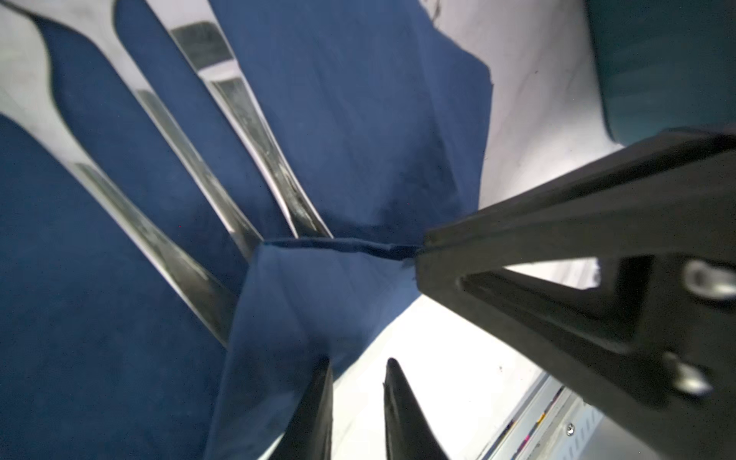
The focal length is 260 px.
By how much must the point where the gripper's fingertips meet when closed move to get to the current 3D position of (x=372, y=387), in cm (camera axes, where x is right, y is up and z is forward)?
(0.6, -1.9, 2.6)

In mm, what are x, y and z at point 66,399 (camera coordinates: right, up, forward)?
(-79, -43, 69)

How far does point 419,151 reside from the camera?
11.4cm

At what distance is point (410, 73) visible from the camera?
10.9 cm

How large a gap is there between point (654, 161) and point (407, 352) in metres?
0.111

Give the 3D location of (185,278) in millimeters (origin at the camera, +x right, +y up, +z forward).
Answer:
(-54, -15, 80)

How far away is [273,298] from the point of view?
9.1 cm

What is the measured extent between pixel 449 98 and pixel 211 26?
0.097 metres

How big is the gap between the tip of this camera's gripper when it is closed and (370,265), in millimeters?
38

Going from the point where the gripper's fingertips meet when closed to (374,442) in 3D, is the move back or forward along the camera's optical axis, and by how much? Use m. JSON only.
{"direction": "forward", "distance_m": 0.030}

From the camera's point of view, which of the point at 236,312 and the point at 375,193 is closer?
the point at 236,312

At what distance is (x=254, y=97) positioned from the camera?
0.272 ft

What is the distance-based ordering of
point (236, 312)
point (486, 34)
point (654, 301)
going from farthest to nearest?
point (486, 34), point (236, 312), point (654, 301)

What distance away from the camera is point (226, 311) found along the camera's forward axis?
0.086 meters

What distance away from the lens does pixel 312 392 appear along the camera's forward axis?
0.076 metres

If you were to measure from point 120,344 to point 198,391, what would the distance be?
27 millimetres

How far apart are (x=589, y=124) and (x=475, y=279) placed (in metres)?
0.192

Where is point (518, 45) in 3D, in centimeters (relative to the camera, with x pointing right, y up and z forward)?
(8.9, 9.6, 14.7)

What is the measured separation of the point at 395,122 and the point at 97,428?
13.3cm

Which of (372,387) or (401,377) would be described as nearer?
(401,377)

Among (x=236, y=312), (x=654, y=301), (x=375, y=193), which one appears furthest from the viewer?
(x=375, y=193)

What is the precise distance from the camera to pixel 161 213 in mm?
75

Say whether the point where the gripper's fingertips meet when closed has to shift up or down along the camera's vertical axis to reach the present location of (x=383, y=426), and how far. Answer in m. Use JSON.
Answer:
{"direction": "down", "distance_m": 0.040}

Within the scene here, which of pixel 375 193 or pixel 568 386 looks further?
pixel 375 193

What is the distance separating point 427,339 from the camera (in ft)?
0.444

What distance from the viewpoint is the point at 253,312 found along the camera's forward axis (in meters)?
0.088
